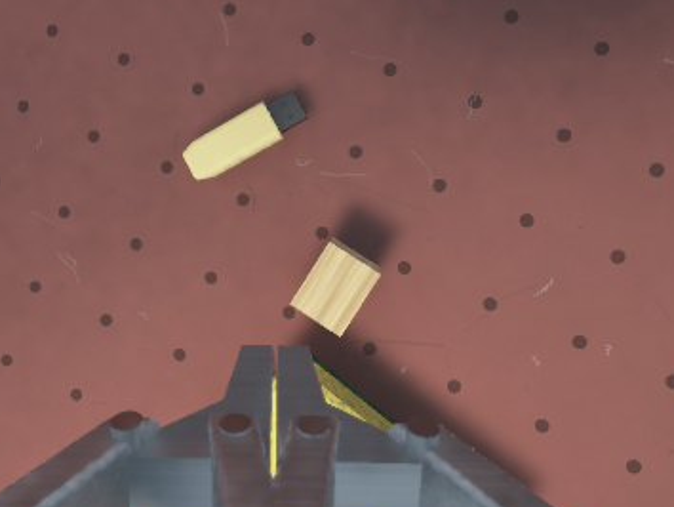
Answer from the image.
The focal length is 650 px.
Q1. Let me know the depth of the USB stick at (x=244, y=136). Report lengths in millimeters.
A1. Estimated at 240 millimeters.

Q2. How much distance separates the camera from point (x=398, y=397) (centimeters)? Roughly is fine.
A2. Roughly 26 centimeters.

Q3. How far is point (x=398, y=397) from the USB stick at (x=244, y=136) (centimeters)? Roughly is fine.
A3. That's roughly 12 centimeters.

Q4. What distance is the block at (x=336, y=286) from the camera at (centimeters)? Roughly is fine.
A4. The block at (x=336, y=286) sits about 23 centimeters away.

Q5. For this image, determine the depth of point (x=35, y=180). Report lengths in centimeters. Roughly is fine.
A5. Depth: 26 centimeters.

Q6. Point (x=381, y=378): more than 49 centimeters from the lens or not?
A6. No.

